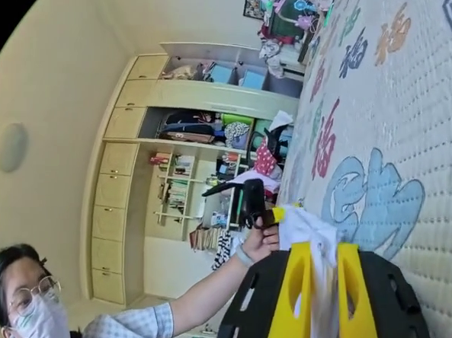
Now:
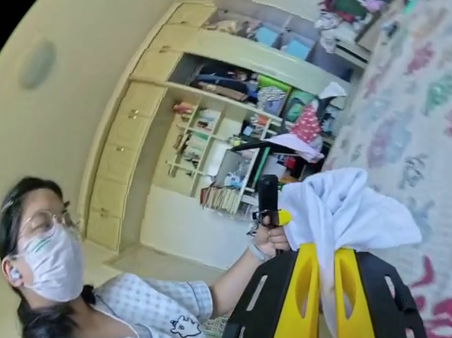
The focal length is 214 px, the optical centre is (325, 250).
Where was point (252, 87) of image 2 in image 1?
[218, 126]
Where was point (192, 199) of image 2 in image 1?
[184, 244]
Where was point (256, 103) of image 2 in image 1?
[224, 142]
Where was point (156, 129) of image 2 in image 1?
[138, 184]
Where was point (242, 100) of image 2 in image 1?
[210, 141]
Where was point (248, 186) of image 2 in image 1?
[231, 222]
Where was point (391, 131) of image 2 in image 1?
[299, 166]
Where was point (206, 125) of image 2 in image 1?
[183, 171]
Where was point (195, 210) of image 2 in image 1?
[188, 253]
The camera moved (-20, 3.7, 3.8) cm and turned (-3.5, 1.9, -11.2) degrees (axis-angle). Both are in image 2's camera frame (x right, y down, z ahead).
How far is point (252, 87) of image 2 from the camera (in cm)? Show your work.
Match in image 1: (218, 126)
Lens distortion: too large to triangulate
Estimated depth ≈ 198.1 cm
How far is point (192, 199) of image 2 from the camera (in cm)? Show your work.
Match in image 1: (184, 244)
Lens distortion: too large to triangulate
Estimated depth ≈ 252.5 cm
